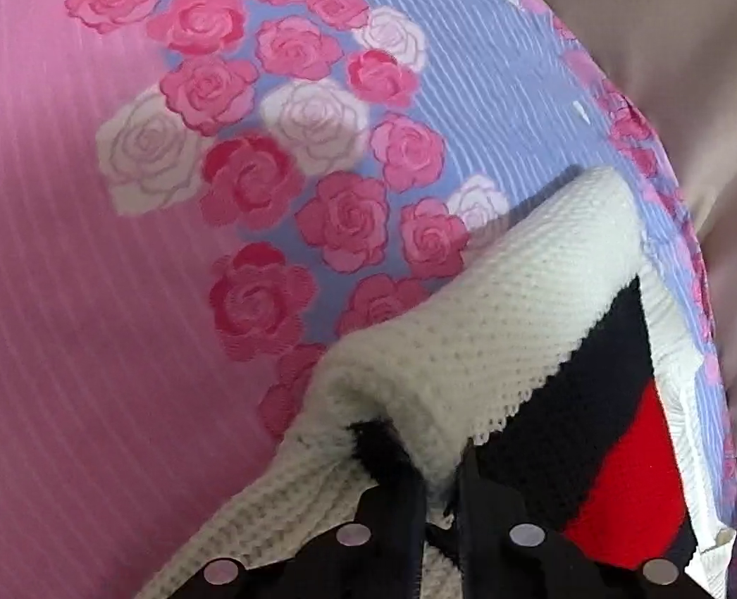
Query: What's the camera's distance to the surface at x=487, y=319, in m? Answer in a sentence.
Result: The estimated depth of the surface at x=487, y=319 from the camera is 0.122 m.
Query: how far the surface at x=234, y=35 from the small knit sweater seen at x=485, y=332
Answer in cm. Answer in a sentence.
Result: The surface at x=234, y=35 and the small knit sweater seen at x=485, y=332 are 13.4 cm apart.
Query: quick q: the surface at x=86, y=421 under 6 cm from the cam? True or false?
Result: False
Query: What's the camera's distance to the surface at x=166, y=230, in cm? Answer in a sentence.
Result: The surface at x=166, y=230 lies at roughly 11.2 cm from the camera.
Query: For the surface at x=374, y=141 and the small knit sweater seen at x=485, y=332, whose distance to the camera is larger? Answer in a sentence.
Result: In terms of distance to the camera, between the surface at x=374, y=141 and the small knit sweater seen at x=485, y=332 the larger belongs to the surface at x=374, y=141.
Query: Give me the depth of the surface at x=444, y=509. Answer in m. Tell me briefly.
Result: The surface at x=444, y=509 is at a depth of 0.103 m.
